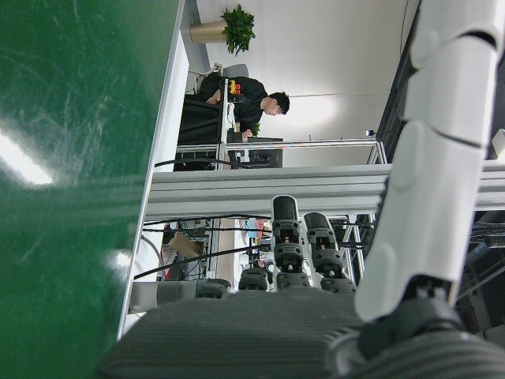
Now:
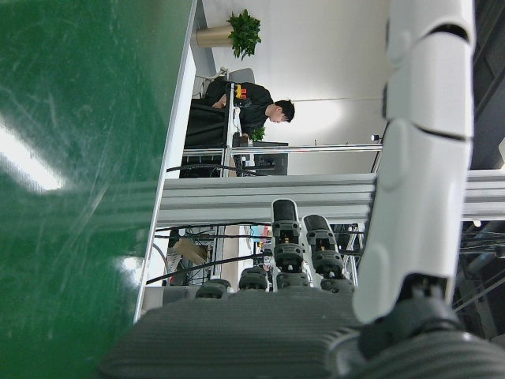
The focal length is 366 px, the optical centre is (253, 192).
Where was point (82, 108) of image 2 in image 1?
[66, 96]
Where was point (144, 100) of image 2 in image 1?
[133, 90]
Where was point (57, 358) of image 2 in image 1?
[43, 355]
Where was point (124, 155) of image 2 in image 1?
[112, 146]
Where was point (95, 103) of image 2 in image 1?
[80, 90]
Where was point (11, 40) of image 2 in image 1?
out of view
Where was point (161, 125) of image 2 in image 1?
[152, 117]
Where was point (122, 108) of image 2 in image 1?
[110, 97]
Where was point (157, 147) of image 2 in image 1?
[148, 139]
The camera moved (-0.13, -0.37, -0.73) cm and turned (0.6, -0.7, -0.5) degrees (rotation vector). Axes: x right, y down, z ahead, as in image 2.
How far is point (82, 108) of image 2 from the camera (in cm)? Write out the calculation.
Match in image 1: (66, 96)
Lens distortion: small
Corrected for the turn = (66, 96) rotated by (-0.6, 0.7, 0.5) degrees = (73, 99)
Shift in x = 73 - 82 = -9 px, too small to triangulate
Depth ~ 20.7 cm
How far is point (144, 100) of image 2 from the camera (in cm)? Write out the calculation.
Match in image 1: (133, 90)
Lens distortion: small
Corrected for the turn = (133, 90) rotated by (-0.6, 0.7, 0.5) degrees = (139, 93)
Shift in y = 93 - 100 = -7 px, too small to triangulate
Depth ~ 30.4 cm
